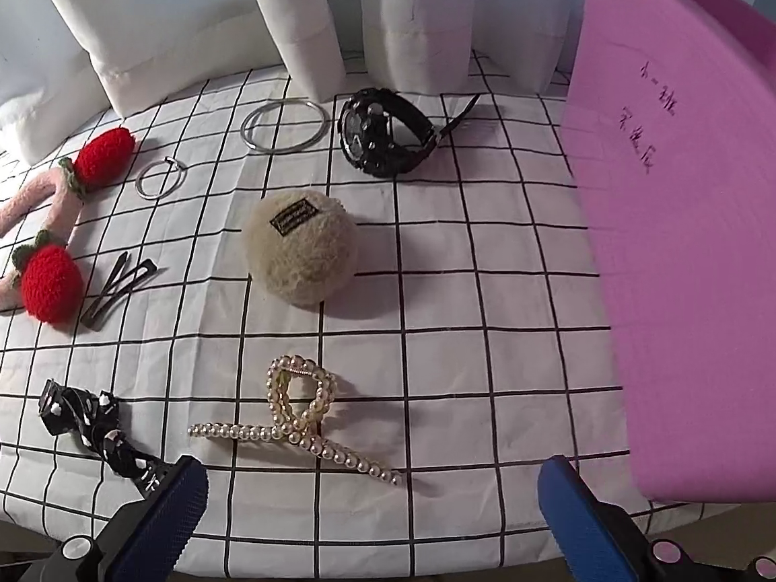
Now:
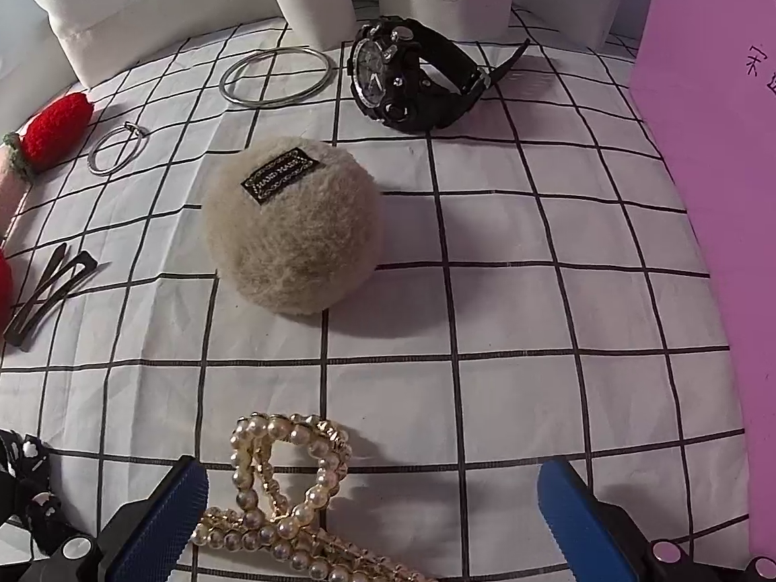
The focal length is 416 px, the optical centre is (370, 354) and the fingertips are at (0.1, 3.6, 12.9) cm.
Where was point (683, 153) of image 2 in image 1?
[591, 184]
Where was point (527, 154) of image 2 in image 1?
[465, 191]
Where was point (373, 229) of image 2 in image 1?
[352, 252]
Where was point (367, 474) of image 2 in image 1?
[347, 402]
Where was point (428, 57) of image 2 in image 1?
[397, 118]
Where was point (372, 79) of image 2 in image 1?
[354, 139]
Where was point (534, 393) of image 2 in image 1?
[453, 354]
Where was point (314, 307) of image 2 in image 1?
[315, 299]
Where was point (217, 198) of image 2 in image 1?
[252, 229]
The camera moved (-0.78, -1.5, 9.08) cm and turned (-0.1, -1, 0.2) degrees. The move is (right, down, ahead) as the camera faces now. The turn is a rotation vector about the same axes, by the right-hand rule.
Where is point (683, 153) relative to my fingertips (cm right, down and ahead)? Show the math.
In image 1: (591, 184)
Lens distortion: too large to triangulate
Depth ≈ 15.2 cm
Right of the camera ≈ 16.4 cm
Down from the camera ≈ -10.6 cm
From the fingertips = (right, down, depth) − fingertips = (16.4, -10.6, 15.2) − (0.1, 3.6, 12.9) = (16.3, -14.2, 2.3) cm
Between the fingers? no
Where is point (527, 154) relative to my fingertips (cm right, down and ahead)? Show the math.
In image 1: (465, 191)
Lens distortion: too large to triangulate
Depth ≈ 18.3 cm
Right of the camera ≈ 8.0 cm
Down from the camera ≈ -10.2 cm
From the fingertips = (right, down, depth) − fingertips = (8.0, -10.2, 18.3) − (0.1, 3.6, 12.9) = (7.9, -13.8, 5.4) cm
Between the fingers? no
